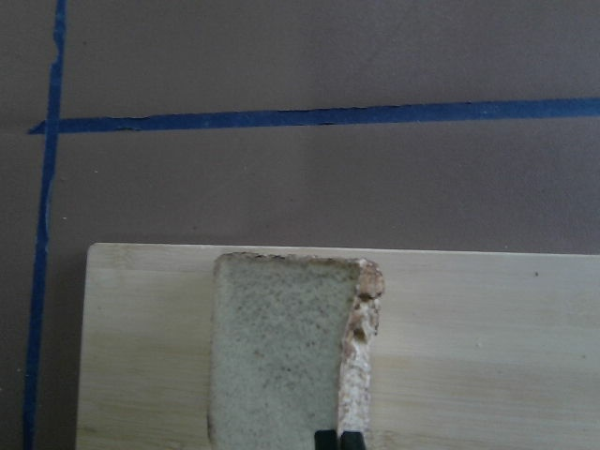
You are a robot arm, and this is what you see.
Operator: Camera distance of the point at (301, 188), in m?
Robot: 0.261 m.
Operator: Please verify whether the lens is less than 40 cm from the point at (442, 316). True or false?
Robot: True.
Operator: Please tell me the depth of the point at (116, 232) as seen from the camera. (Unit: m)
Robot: 0.283 m.
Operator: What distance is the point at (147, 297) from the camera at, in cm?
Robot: 25.7 cm.
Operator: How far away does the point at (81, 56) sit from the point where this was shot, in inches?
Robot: 11.9 in.
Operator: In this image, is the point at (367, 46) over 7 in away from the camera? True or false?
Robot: True.
